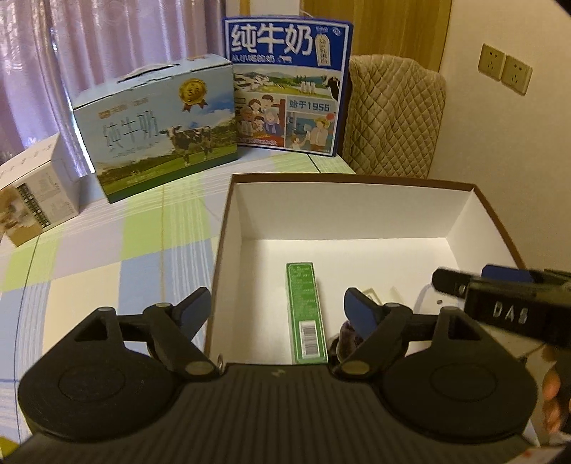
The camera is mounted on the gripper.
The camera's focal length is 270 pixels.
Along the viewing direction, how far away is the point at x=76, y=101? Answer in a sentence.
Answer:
The point at x=76, y=101 appears at a camera distance of 311 millimetres.
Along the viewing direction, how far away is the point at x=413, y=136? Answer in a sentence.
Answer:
The point at x=413, y=136 appears at a camera distance of 709 millimetres.
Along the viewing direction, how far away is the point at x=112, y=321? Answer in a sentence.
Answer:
The point at x=112, y=321 appears at a camera distance of 75 millimetres.
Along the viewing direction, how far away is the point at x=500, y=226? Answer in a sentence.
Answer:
The point at x=500, y=226 appears at a camera distance of 259 millimetres.
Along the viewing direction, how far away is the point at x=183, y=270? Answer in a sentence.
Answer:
The point at x=183, y=270 appears at a camera distance of 351 millimetres.
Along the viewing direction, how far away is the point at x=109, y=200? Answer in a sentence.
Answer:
The point at x=109, y=200 appears at a camera distance of 427 millimetres.
